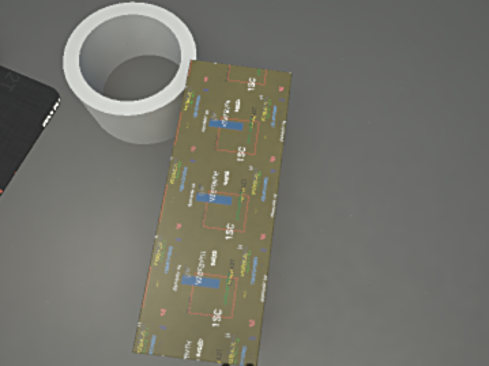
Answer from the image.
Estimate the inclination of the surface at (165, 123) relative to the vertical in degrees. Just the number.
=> 0
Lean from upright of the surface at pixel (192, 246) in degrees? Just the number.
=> 90
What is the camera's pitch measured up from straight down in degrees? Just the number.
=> 20
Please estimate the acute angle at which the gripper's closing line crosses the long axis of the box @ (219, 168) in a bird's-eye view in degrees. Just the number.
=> 83
